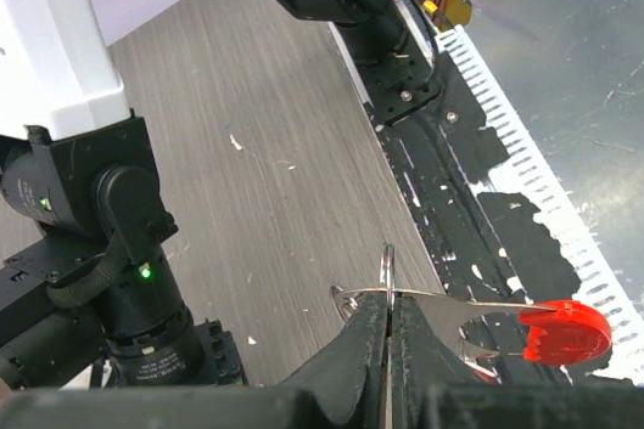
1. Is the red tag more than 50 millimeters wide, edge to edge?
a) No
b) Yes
a
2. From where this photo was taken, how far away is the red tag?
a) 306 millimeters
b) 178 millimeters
b
